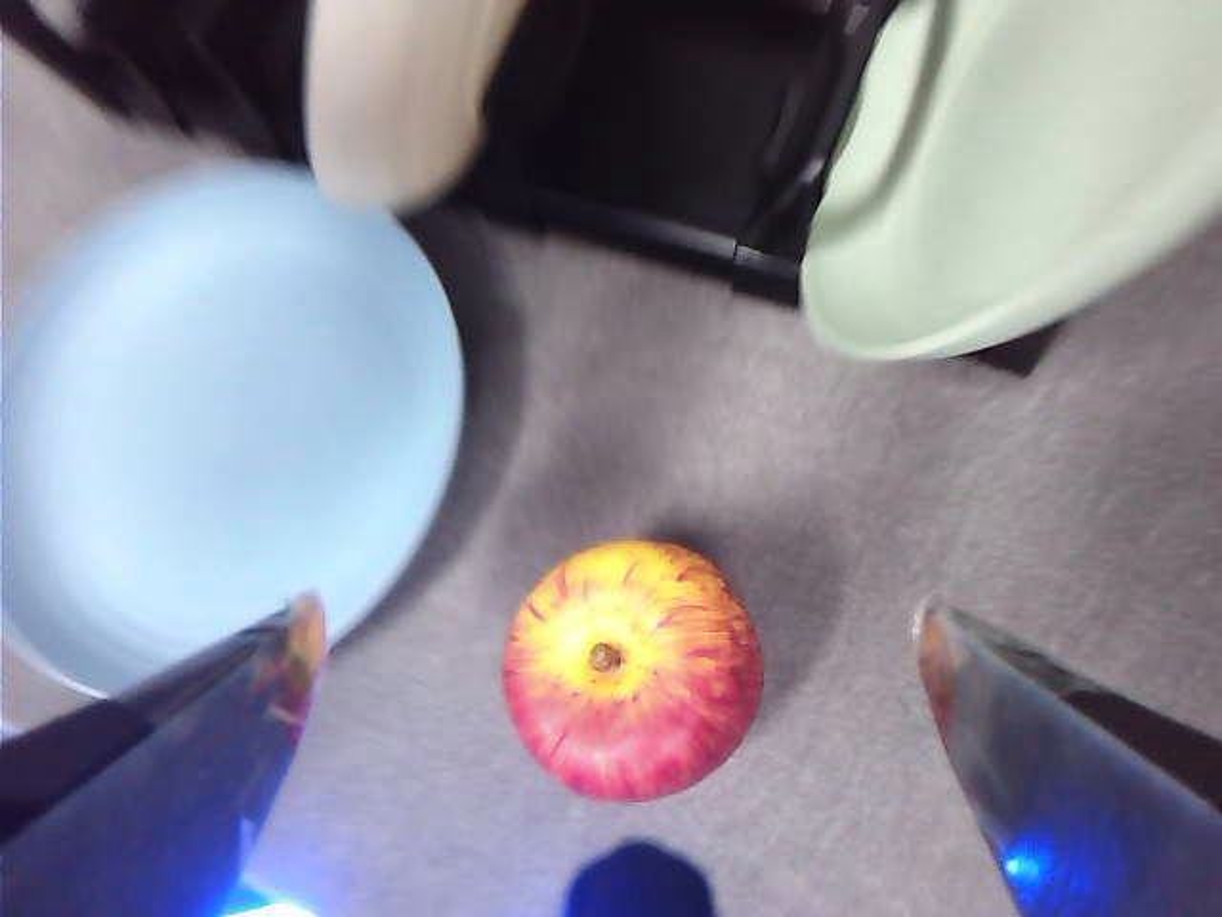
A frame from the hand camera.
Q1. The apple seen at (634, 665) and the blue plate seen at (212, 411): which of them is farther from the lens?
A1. the blue plate

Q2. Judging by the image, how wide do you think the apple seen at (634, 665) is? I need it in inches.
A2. 2.6 inches

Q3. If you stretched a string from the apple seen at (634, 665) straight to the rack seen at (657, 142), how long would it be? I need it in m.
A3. 0.197 metres

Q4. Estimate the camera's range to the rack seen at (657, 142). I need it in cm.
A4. 32.0 centimetres

